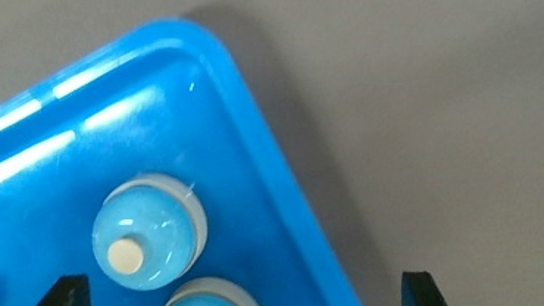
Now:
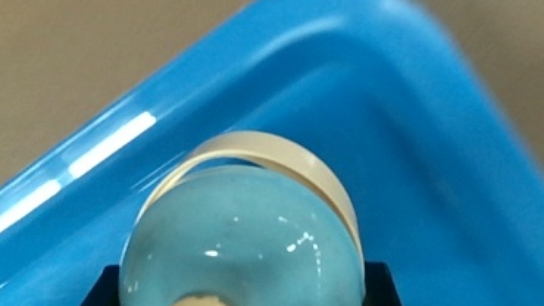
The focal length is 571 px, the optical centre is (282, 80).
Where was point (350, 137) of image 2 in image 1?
[196, 99]
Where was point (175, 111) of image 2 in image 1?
[96, 75]
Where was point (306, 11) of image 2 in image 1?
[166, 33]
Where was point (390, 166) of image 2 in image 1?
[216, 118]
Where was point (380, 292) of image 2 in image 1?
on the gripper
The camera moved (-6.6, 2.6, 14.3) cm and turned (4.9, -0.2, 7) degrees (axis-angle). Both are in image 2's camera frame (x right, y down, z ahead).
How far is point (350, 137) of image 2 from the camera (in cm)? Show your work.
Same point in image 1: (196, 99)
Lens distortion: small
Without the rotation = (196, 99) rotated by (-4.9, 0.2, -7) degrees = (203, 158)
Parallax in x = 203 - 350 = -147 px
Pixels from centre = 203 - 282 = -79 px
Depth = (focal length * move right - pixels from centre * move ahead) / parallax = (571 * (-6.6) - (-79) * 14.3) / (-147) = (-3768.6 - (-1129.7)) / (-147) = -2638.9 / (-147) = 18.0 cm
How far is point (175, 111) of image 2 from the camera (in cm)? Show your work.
Same point in image 1: (96, 75)
Lens distortion: small
Without the rotation = (96, 75) rotated by (-4.9, 0.2, -7) degrees = (101, 146)
Parallax in x = 101 - 175 = -74 px
Pixels from centre = 101 - 282 = -181 px
Depth = (focal length * move right - pixels from centre * move ahead) / parallax = (571 * (-6.6) - (-181) * 14.3) / (-74) = (-3768.6 - (-2588.3)) / (-74) = -1180.3 / (-74) = 15.9 cm
